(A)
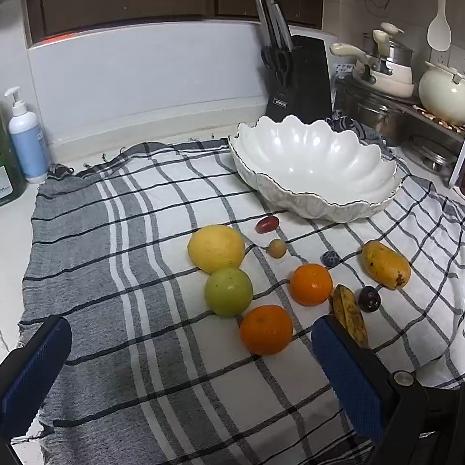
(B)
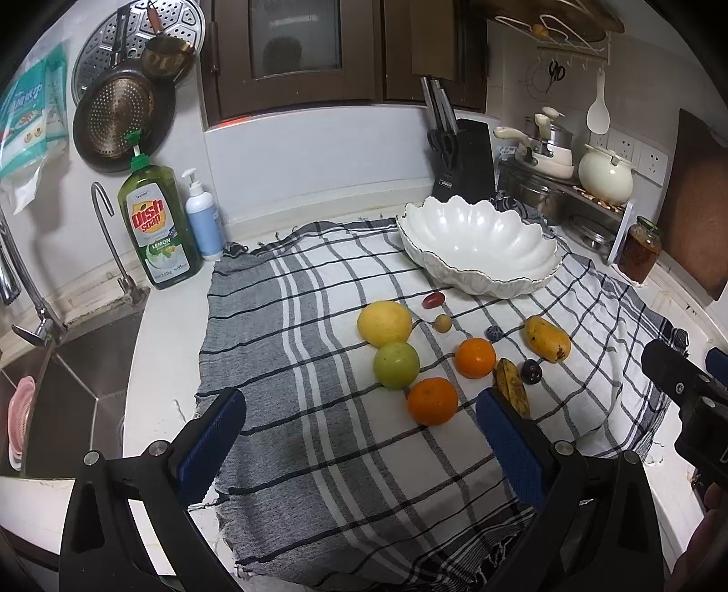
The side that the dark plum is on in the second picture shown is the right.
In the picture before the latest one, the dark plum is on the right.
